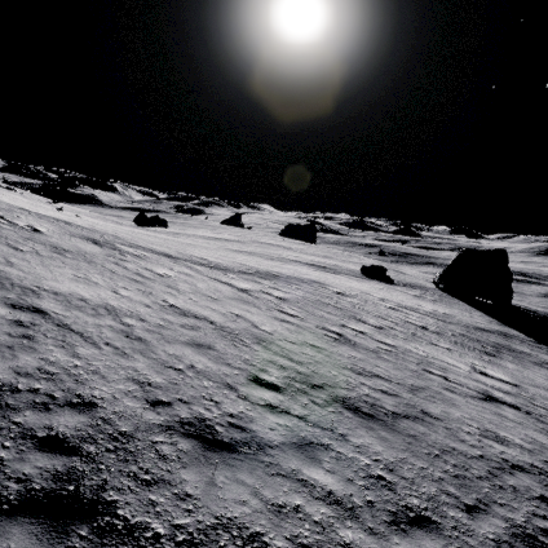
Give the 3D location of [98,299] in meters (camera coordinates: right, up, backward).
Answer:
(-4.96, -0.65, -12.31)

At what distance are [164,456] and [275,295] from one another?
13039 millimetres

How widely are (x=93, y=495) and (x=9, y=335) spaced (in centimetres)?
470

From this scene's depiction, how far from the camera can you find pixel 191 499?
20.5 ft

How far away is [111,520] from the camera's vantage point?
5604 millimetres

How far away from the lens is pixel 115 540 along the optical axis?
5.36 metres

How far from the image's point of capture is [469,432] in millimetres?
10820

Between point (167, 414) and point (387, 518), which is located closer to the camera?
point (387, 518)

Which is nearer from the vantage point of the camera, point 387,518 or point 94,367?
point 387,518

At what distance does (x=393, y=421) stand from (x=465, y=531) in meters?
3.12

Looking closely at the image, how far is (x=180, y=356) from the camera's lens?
1032 centimetres

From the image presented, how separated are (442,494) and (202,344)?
21.0 ft

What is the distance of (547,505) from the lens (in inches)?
337

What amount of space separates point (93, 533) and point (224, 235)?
6557 centimetres

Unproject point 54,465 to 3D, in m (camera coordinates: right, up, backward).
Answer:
(-2.94, -2.55, -6.17)

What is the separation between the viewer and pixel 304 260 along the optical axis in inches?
1834

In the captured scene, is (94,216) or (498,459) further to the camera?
(94,216)

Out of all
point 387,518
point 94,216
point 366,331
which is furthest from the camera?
point 94,216

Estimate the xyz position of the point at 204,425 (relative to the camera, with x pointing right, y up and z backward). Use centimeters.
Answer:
(-121, -268, -792)

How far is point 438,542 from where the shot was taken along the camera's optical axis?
6.74 meters

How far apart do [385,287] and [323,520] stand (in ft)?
107

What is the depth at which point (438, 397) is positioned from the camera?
12545mm

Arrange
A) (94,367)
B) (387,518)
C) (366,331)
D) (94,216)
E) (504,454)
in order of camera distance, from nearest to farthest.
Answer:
1. (387,518)
2. (94,367)
3. (504,454)
4. (366,331)
5. (94,216)
